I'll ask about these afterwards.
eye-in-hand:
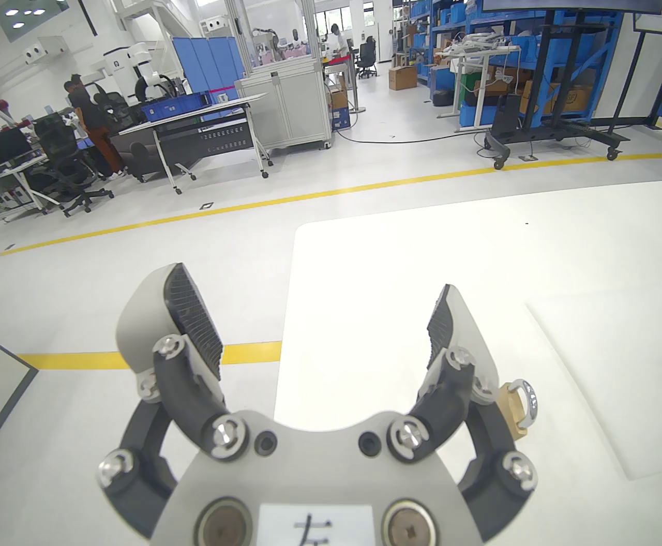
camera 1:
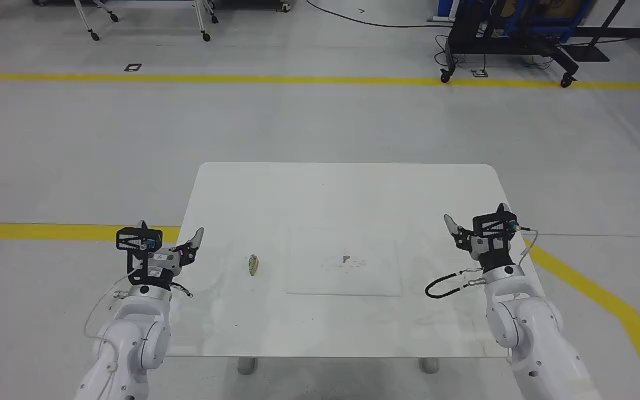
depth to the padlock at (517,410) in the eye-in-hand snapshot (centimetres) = 22
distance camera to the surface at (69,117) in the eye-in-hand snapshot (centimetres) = 318
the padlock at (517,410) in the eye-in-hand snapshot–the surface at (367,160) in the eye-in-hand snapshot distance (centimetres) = 262
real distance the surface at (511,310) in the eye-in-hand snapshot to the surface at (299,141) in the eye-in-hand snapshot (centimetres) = 319
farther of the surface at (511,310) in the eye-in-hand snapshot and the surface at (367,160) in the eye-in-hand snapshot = surface at (367,160) in the eye-in-hand snapshot
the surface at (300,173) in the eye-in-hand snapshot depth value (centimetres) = 253
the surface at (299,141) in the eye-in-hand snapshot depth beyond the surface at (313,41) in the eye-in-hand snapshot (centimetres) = 61
